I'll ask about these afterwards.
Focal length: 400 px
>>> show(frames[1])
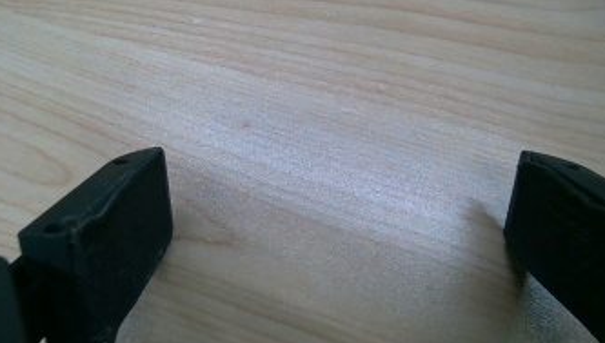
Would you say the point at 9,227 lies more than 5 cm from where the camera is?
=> Yes.
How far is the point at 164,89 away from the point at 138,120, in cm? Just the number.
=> 1.2
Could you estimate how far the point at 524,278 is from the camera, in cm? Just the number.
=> 9.7
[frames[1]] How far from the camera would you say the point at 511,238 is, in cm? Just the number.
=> 9.7
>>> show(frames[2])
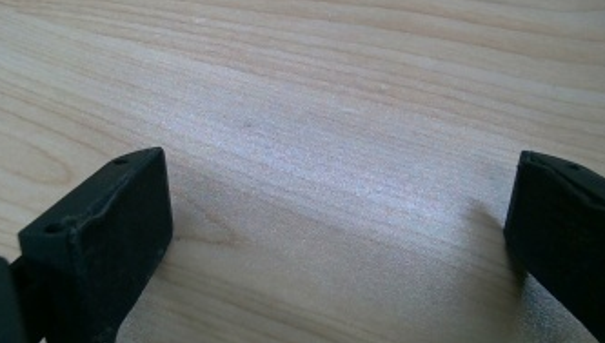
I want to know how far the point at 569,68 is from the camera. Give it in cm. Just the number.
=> 12.3
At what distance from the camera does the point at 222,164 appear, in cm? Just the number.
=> 10.9
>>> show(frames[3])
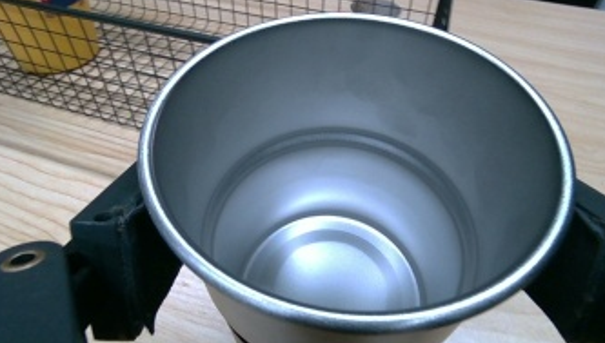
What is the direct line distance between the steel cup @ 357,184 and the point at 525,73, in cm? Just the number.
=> 25.8
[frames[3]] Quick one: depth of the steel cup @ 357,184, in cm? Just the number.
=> 12.4
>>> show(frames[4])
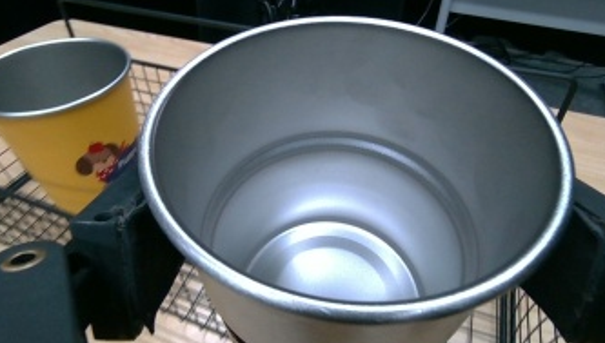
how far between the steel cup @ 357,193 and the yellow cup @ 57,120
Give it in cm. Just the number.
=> 16.1
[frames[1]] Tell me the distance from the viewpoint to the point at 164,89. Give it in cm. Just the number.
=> 11.9
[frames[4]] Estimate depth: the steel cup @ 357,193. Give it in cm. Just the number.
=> 12.5
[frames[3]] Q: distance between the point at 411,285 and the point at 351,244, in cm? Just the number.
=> 2.2
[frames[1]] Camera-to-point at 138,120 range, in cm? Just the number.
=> 11.5
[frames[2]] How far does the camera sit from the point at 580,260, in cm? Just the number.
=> 7.0
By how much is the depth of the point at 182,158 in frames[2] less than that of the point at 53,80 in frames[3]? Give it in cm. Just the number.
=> 17.5
